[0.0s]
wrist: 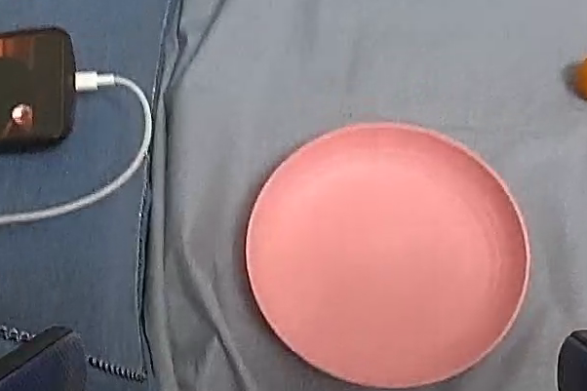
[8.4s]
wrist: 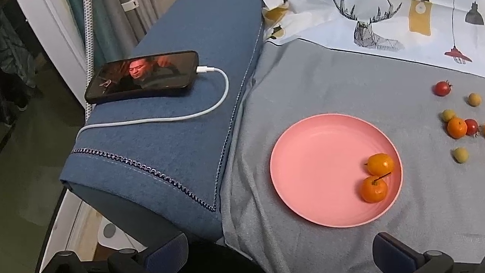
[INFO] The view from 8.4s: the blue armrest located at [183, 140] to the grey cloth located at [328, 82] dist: 334 mm
